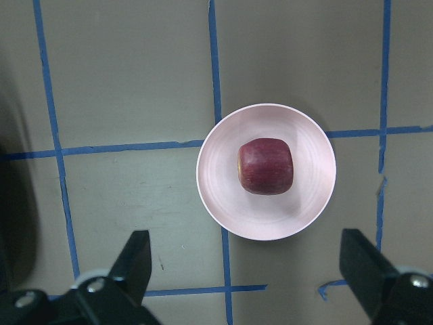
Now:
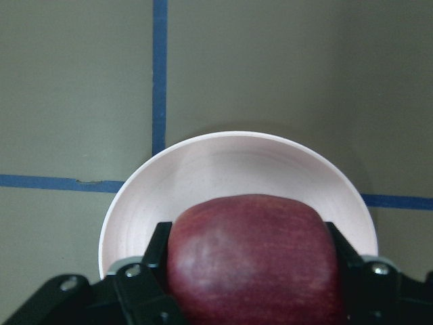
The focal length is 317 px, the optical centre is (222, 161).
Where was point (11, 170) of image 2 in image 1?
[141, 140]
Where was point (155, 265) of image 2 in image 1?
on the gripper
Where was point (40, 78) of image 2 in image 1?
[156, 91]
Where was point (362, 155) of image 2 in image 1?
[321, 111]
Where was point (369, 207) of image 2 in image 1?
[329, 138]
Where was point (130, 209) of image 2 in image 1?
[209, 151]
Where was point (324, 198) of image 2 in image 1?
[305, 134]
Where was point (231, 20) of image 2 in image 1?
[249, 52]
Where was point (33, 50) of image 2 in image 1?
[152, 77]
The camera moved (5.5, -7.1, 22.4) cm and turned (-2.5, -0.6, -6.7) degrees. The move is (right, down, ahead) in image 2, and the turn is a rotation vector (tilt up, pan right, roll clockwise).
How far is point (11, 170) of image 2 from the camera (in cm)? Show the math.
In image 1: (141, 140)
Lens distortion: small
Without the rotation = (141, 140) rotated by (2.5, 0.6, 6.7) degrees = (148, 117)
Parallax in x = 148 - 11 = 137 px
Pixels from centre = 148 - 222 = -74 px
Depth = (focal length * move right - pixels from centre * move ahead) / parallax = (317 * 5.5 - (-74) * 22.4) / 137 = (1743.5 - (-1657.6)) / 137 = 3401.1 / 137 = 24.8 cm
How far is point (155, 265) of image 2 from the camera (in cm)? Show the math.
In image 1: it moves with the camera, so can't triangulate
Depth by eye: about 11.8 cm
